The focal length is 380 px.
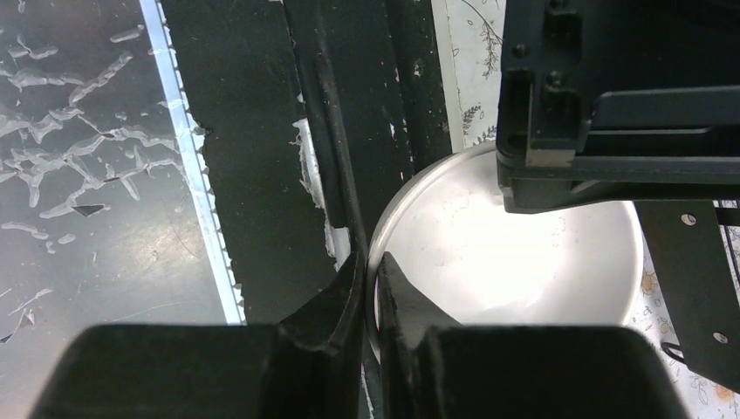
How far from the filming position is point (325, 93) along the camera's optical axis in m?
0.21

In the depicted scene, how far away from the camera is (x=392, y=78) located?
225 mm

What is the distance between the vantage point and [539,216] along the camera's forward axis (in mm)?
165

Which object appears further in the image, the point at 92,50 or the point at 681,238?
the point at 681,238

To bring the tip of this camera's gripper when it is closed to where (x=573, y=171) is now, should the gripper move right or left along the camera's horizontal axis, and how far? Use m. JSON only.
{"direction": "right", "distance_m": 0.049}

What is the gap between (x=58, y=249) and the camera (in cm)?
18.4

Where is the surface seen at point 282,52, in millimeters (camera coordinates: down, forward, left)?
(-87, 203, 49)

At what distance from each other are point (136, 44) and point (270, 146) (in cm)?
8.0

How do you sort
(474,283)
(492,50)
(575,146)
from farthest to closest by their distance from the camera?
(492,50), (474,283), (575,146)

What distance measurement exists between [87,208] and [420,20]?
0.21 m

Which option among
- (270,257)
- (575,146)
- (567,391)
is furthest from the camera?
(270,257)

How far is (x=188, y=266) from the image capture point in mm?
202

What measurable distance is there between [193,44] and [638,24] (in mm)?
193

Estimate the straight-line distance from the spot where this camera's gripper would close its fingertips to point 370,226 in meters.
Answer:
0.08

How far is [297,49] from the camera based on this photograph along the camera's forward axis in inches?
8.15

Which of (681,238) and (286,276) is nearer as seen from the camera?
(286,276)

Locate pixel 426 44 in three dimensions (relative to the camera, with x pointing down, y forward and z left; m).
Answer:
(-0.105, 0.232, -0.033)

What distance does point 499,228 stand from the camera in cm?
17.0

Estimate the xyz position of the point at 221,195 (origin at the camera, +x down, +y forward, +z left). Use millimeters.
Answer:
(-10, 202, 82)

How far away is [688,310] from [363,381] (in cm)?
29.7

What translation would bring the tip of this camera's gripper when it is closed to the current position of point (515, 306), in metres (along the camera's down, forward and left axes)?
(0.026, 0.030, -0.068)

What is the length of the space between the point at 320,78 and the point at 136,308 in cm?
15.9

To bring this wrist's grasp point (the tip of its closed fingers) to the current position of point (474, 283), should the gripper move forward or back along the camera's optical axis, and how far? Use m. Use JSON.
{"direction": "forward", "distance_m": 0.029}

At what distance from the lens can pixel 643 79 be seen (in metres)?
0.07

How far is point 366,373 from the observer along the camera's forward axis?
0.10m

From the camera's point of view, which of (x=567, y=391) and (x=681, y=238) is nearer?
(x=567, y=391)

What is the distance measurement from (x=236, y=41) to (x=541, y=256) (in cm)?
18.6
